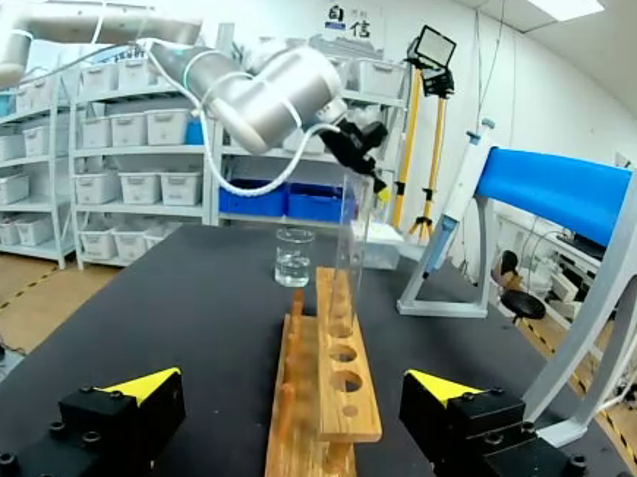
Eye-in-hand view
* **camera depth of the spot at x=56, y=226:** 182.9 centimeters
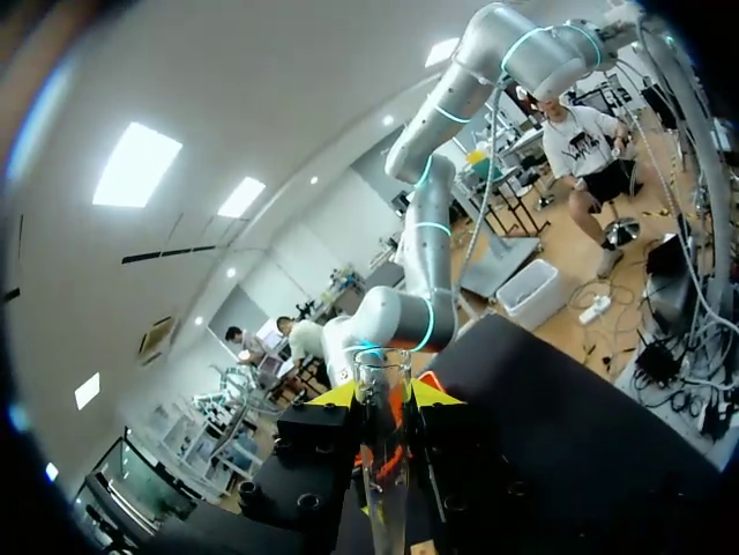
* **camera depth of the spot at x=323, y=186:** 486.4 centimeters
